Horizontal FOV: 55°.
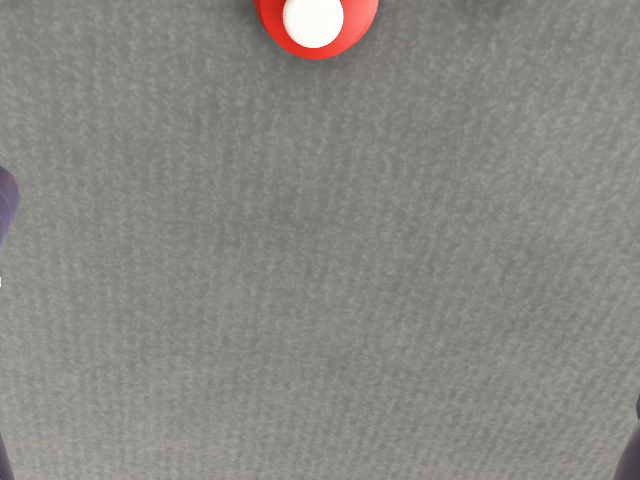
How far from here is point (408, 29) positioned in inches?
10.30

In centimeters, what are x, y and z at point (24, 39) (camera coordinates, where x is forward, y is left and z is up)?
(26.8, 13.0, 8.8)

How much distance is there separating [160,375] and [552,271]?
0.803 feet

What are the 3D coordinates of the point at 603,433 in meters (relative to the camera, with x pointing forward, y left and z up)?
(0.409, -0.190, -0.130)

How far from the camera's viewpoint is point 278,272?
338mm

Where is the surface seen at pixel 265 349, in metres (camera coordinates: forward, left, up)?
(0.372, 0.033, -0.067)

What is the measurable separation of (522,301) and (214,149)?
0.625ft

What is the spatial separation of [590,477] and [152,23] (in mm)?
413

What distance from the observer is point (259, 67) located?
0.894 feet

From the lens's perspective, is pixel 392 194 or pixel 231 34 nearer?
pixel 231 34

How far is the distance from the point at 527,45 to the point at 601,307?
0.164 m

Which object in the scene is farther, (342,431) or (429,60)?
(342,431)

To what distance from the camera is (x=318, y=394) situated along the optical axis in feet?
1.292

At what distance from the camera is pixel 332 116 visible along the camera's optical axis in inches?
11.22

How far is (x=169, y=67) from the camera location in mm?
274

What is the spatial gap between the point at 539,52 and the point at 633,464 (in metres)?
0.233

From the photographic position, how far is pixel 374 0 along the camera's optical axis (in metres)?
0.250

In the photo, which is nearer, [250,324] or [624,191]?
[624,191]

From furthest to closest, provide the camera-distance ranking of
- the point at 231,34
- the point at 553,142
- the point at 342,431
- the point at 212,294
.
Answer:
1. the point at 342,431
2. the point at 212,294
3. the point at 553,142
4. the point at 231,34

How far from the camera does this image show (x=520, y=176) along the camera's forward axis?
0.300 meters

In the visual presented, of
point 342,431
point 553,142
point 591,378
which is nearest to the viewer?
point 553,142

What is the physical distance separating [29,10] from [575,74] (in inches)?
9.42

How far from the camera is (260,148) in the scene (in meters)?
0.295
